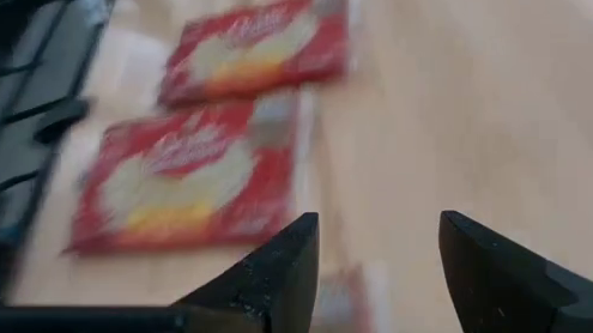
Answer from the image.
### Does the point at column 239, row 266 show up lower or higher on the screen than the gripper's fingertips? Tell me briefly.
The point at column 239, row 266 is lower in the picture.

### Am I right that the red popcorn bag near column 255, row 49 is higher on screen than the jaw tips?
Yes.

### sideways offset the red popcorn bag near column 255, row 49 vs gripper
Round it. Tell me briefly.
I'd say 3 inches left.

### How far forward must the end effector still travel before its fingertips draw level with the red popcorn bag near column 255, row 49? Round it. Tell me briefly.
9 inches ahead.

